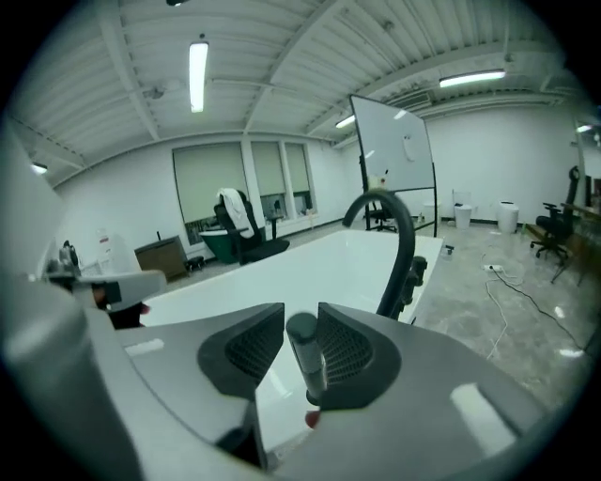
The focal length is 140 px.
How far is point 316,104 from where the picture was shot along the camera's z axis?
93.98 inches

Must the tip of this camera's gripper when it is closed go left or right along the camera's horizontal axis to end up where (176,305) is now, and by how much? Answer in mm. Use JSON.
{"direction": "left", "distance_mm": 610}

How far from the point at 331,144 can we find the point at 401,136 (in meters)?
3.698

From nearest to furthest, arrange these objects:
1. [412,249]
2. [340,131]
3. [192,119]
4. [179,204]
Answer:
[412,249]
[192,119]
[179,204]
[340,131]

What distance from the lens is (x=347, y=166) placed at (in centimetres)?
432.8

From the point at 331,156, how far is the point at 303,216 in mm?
2243

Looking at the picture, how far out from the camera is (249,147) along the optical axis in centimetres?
298.8

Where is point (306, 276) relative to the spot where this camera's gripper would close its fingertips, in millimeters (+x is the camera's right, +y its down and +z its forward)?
(41, 214, 807)

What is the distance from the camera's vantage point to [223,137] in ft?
8.631

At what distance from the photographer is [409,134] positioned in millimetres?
1098

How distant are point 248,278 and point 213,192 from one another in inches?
115.04

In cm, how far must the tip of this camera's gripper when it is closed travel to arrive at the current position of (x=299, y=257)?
79.7

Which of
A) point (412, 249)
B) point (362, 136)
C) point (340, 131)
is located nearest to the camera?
point (412, 249)

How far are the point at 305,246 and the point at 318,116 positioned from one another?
3577mm

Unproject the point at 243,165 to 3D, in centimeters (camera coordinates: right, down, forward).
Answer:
(-136.2, -165.1, 304.6)

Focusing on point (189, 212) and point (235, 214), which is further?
point (189, 212)

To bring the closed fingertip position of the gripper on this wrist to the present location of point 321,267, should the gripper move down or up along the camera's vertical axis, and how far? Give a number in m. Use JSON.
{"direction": "down", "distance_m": 0.166}

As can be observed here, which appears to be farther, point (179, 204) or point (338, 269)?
point (179, 204)

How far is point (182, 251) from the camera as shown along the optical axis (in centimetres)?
227.1

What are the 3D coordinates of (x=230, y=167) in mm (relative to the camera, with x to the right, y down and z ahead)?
(-1631, -1568, 2916)

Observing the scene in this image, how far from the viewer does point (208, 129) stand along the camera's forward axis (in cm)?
225.9

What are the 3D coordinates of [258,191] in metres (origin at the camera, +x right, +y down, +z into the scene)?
(-1.030, -1.076, 3.289)

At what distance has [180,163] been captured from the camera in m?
2.325

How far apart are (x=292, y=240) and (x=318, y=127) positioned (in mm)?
2940

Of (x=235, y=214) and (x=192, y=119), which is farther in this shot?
(x=192, y=119)

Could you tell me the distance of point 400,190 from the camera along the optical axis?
45.48 inches

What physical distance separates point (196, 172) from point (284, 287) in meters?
3.235
